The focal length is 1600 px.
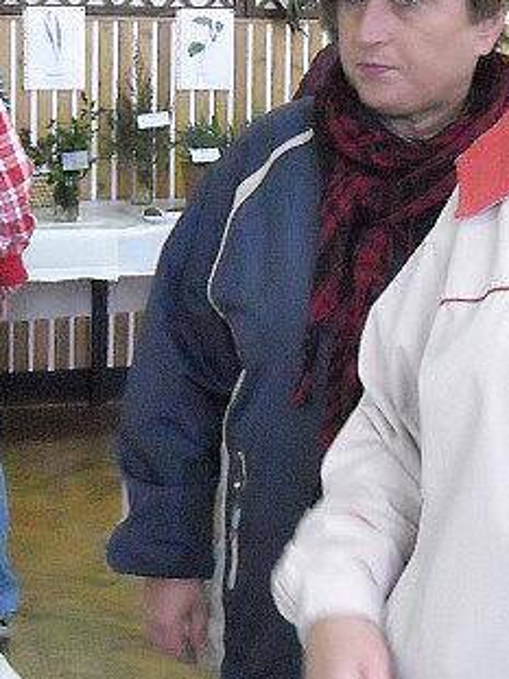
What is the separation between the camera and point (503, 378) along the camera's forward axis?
1.05 metres

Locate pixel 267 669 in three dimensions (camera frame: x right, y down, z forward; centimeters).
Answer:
(1, 31, 154)

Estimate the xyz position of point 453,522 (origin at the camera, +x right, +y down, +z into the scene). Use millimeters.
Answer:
(131, 122, 1078)

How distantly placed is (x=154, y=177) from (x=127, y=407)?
446 cm

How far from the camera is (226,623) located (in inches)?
63.4

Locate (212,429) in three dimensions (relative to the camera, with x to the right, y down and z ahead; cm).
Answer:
(-4, 9, 167)

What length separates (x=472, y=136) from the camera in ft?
5.00

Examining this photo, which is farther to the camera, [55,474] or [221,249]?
[55,474]

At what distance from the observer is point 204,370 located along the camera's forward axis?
1.64m

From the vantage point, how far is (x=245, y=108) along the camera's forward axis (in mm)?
6389

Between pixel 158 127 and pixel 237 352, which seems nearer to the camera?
pixel 237 352

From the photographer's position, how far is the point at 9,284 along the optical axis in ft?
10.9

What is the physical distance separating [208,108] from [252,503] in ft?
16.1

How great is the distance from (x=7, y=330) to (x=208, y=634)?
14.9 ft

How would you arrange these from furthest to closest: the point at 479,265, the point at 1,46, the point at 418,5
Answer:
1. the point at 1,46
2. the point at 418,5
3. the point at 479,265

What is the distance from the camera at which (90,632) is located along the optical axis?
11.7 ft

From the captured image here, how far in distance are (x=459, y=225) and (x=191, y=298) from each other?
0.52 metres

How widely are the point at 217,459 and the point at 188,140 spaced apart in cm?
426

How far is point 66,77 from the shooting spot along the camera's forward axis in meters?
6.08

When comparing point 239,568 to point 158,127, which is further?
point 158,127

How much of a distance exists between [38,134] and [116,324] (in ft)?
2.70

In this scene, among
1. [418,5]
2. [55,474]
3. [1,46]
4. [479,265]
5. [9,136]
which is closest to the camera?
[479,265]

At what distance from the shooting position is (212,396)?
1657mm
